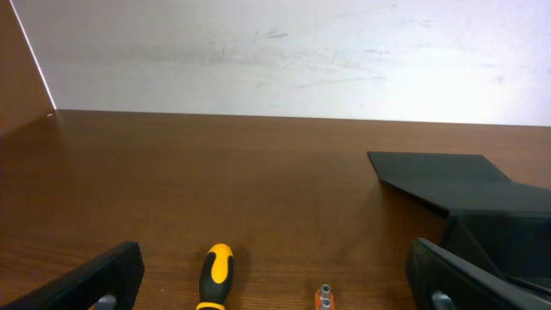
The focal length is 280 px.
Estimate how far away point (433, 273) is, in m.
0.080
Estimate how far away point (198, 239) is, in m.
0.320
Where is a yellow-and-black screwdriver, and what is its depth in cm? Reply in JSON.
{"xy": [217, 271], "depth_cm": 24.8}
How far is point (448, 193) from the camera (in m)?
0.400
